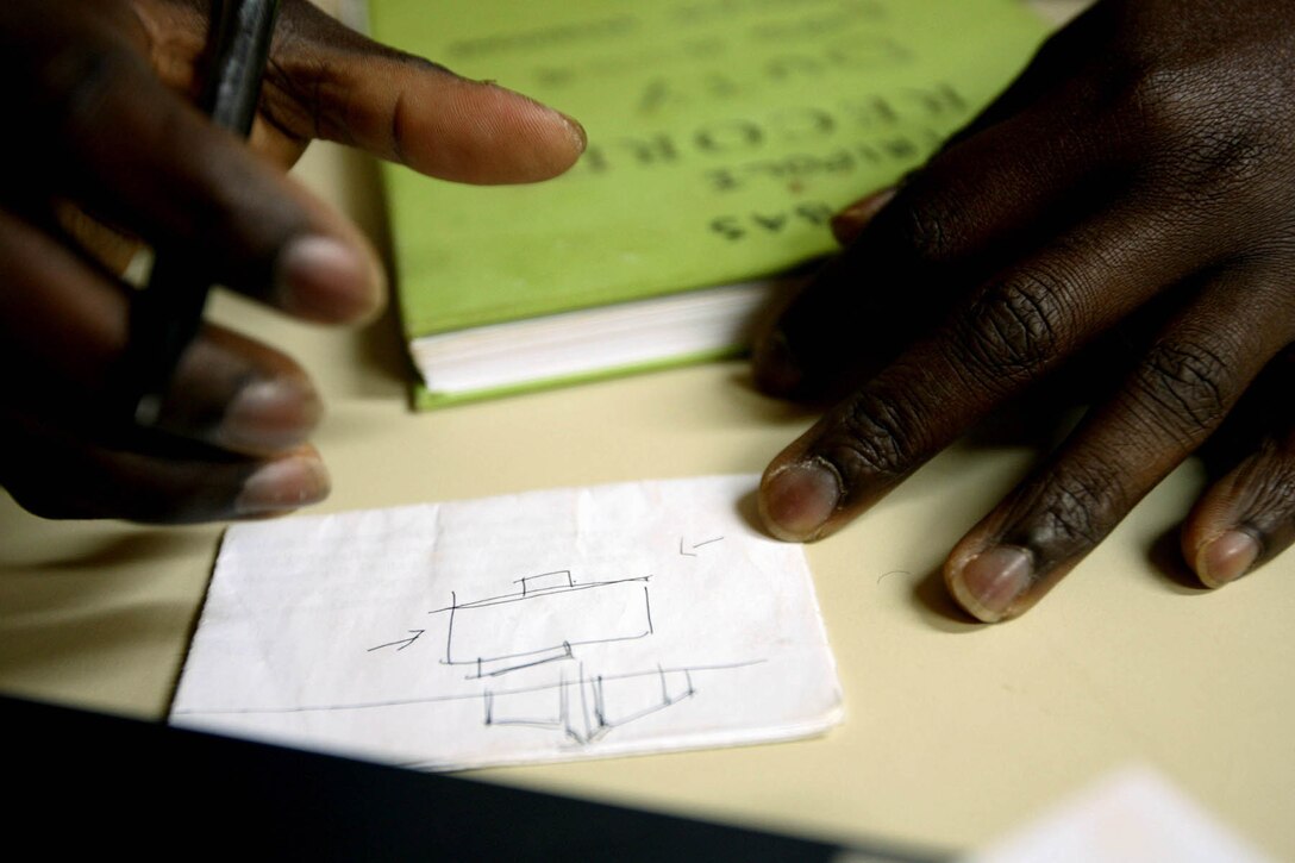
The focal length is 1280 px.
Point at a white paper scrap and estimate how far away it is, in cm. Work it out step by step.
Location: (513, 631)
Opposite edges: (192, 646), (819, 620)
Size in the image = √((819 − 192)² + (646 − 620)²) = 628 px
Actual size ≈ 10.7 cm
Depth = focal length × actual size / size in the image = 1280 × 10.7 / 628 = 21.8 cm
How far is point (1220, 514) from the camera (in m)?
0.226
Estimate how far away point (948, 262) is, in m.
0.246
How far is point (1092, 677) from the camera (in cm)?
21.2
